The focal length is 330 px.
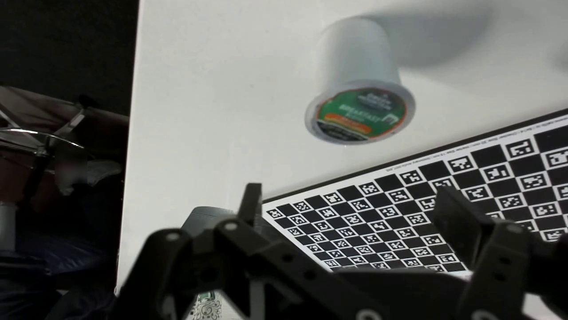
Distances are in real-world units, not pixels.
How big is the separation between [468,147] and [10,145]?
2263 mm

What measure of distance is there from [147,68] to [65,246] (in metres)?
1.56

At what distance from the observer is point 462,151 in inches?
9.95

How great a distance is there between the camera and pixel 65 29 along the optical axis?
4.197ft

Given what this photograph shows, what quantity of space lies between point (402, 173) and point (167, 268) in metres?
0.24

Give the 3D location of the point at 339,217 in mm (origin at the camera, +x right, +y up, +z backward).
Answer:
(58, -62, -358)

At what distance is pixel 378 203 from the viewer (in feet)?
1.06

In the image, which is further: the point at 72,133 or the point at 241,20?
the point at 72,133

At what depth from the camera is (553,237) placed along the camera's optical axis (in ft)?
0.99

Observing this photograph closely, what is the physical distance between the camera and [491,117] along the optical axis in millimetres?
227

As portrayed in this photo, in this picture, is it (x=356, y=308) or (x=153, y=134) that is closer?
(x=356, y=308)

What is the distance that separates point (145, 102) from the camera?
8.75 inches

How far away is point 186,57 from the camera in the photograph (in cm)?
18.4

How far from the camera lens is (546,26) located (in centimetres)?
15.9

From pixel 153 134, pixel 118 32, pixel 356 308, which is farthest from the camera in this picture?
pixel 118 32

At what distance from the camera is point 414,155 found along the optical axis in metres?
0.27

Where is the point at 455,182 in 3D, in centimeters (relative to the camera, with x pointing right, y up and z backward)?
(14.5, -1.9, -27.9)

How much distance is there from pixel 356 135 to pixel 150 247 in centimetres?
11.0

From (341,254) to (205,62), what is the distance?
313 mm

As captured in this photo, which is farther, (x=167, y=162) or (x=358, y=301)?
(x=167, y=162)

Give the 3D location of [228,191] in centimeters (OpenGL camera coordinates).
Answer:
(-6.4, -3.4, -36.2)

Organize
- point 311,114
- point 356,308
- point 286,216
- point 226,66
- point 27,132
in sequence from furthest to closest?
1. point 27,132
2. point 286,216
3. point 226,66
4. point 311,114
5. point 356,308

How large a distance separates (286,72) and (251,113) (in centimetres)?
4.9
